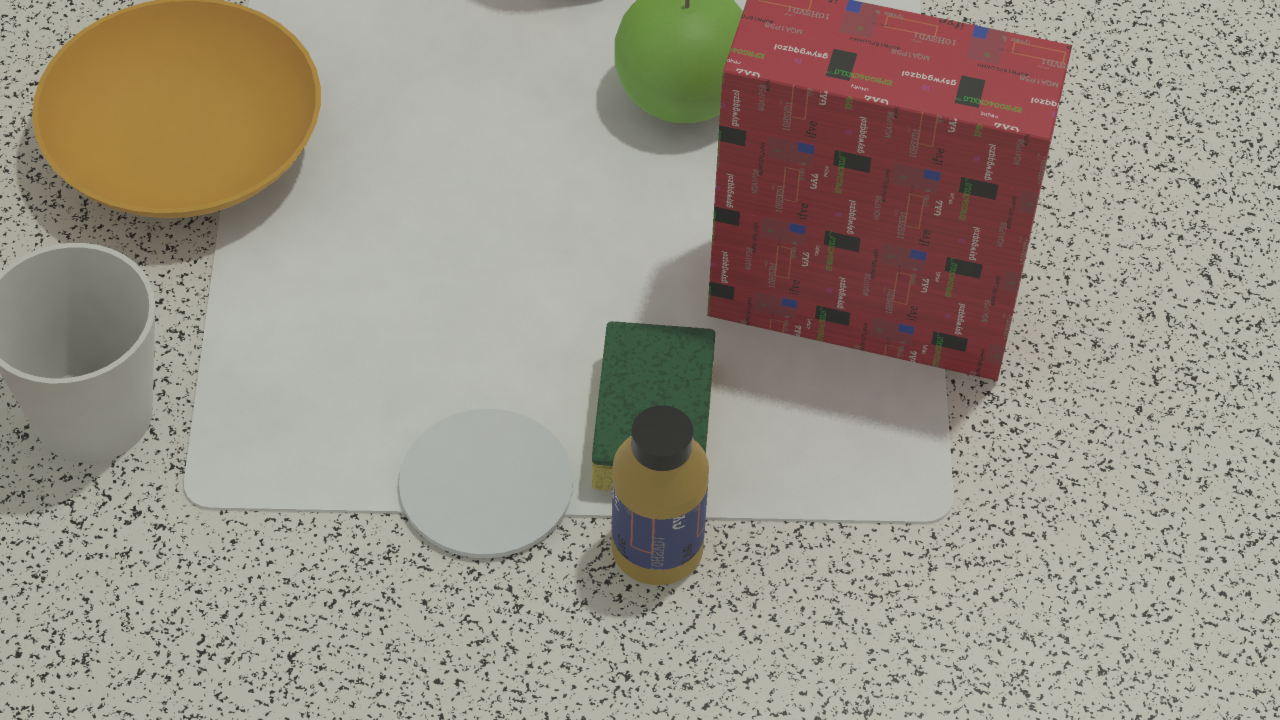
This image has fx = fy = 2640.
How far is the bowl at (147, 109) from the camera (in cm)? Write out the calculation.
True size ≈ 16.0 cm
Opposite edges: (33, 109), (319, 109)
Apparent size = 319 - 33 = 286 px
Depth = focal length × true size / apparent size = 2640 × 16.0 / 286 = 147.7 cm
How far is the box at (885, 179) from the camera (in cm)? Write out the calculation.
True size ≈ 16.3 cm
Opposite edges: (718, 143), (1035, 213)
Apparent size = √((1035 - 718)² + (213 - 143)²) = 325 px
Depth = focal length × true size / apparent size = 2640 × 16.3 / 325 = 132.4 cm
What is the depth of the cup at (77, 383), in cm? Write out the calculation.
True size ≈ 11.5 cm
Opposite edges: (77, 243), (77, 461)
Apparent size = 461 - 243 = 218 px
Depth = focal length × true size / apparent size = 2640 × 11.5 / 218 = 139.3 cm
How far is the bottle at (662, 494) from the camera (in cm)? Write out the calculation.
True size ≈ 4.6 cm
Opposite edges: (612, 494), (706, 495)
Apparent size = √((706 - 612)² + (495 - 494)²) = 94 px
Depth = focal length × true size / apparent size = 2640 × 4.6 / 94 = 129.2 cm
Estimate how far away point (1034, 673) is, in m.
1.328
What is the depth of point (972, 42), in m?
1.305
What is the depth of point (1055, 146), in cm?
153.3
